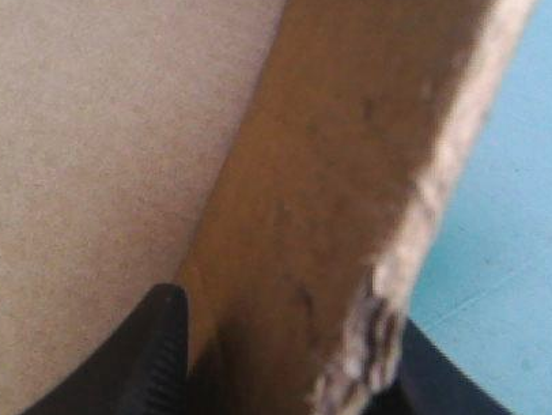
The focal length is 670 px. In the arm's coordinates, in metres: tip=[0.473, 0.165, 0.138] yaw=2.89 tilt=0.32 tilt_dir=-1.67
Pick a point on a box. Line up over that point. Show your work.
Box: pixel (116, 79)
Where the gripper would land: (268, 334)
Gap right in the picture ≈ -0.038 m
Gap up in the picture ≈ 0.048 m
Picture right, in the arm's axes = (cos(yaw), sin(yaw)) = (cos(2.89), sin(2.89)) = (-0.969, 0.249)
Picture up, in the arm's axes = (-sin(yaw), cos(yaw)) = (-0.249, -0.969)
Move = gap right · picture right + gap up · picture up = -0.038 · (-0.969, 0.249) + 0.048 · (-0.249, -0.969) = (0.025, -0.056) m
New position = tip + move = (0.473, 0.165) + (0.025, -0.056) = (0.498, 0.109) m
Distance to move = √(0.025² + (-0.056)²) = 0.061 m
Already lined up (within 0.02 m)? 0.061 ≥ 0.02, so no
